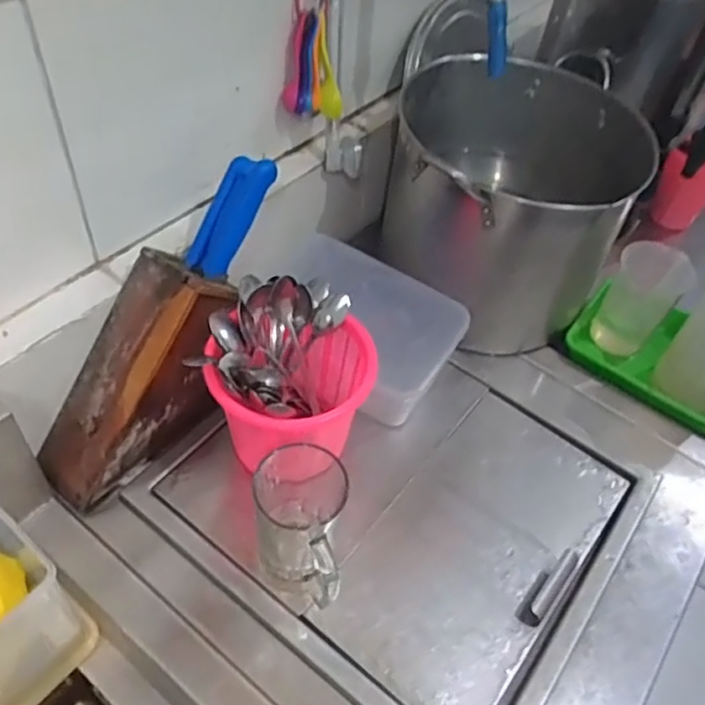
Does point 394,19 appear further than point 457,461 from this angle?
Yes

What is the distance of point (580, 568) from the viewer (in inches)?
27.15

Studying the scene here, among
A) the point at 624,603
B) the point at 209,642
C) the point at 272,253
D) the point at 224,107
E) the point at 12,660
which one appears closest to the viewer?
the point at 12,660

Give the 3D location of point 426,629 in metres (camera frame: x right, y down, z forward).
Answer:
(0.071, 0.264, 0.638)

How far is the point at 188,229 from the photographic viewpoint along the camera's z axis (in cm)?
74.9

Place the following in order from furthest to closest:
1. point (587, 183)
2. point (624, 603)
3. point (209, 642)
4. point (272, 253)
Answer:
1. point (587, 183)
2. point (272, 253)
3. point (624, 603)
4. point (209, 642)

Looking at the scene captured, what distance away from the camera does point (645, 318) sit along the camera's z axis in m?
0.891

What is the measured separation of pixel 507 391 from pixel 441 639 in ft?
1.167

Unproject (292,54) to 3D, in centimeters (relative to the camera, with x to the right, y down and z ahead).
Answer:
(-6.9, -34.1, 76.3)

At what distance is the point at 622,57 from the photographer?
3.157 ft

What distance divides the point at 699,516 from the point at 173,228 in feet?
2.230

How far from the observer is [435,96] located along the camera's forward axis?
3.012 ft

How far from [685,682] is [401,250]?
1206 mm

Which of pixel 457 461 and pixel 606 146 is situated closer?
pixel 457 461

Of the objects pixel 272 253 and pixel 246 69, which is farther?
pixel 272 253

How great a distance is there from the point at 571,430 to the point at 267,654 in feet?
1.412

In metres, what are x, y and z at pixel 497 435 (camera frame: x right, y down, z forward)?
(0.172, 0.098, 0.796)

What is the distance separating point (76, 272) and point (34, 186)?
0.106 m

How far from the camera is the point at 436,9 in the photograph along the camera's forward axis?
982mm

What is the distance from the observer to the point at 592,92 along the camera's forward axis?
914 millimetres

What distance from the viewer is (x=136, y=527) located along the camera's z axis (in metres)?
0.681

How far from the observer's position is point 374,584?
2.156 feet

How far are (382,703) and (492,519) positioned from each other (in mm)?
222
